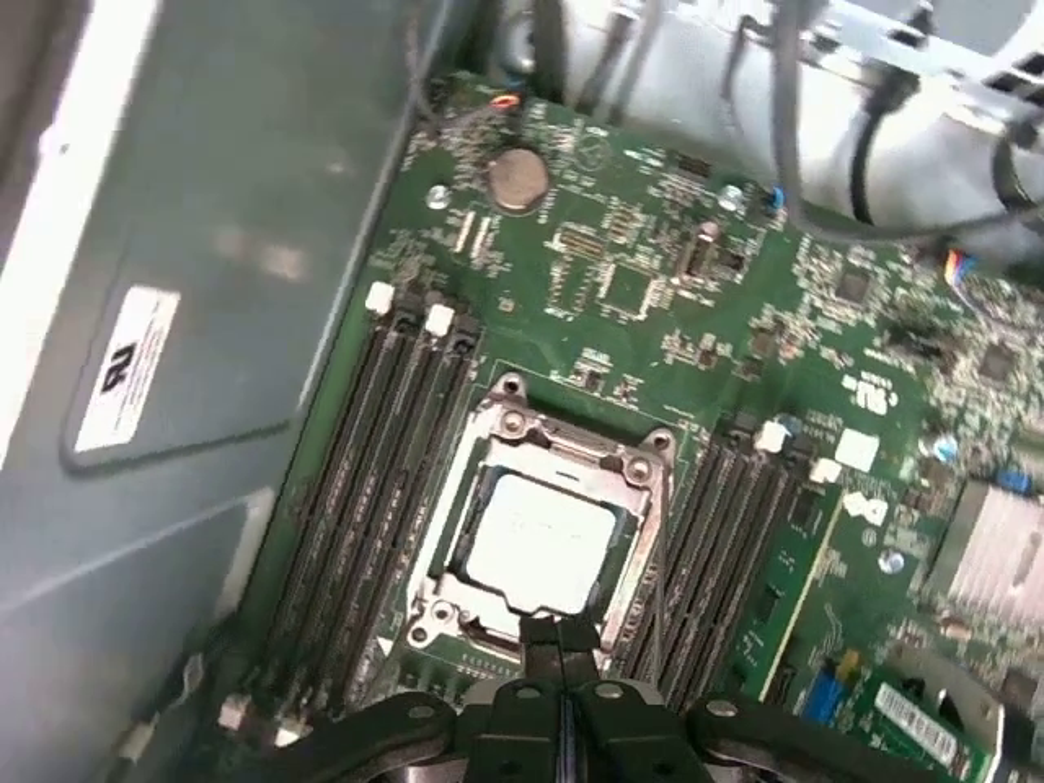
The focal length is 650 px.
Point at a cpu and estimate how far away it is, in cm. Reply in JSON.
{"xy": [539, 540], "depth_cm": 22.2}
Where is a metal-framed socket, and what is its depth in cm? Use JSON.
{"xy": [509, 428], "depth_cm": 22.2}
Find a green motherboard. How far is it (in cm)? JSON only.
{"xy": [653, 278], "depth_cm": 22.6}
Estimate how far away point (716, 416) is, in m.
0.228
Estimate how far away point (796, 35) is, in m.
0.155
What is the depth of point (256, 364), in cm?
17.5
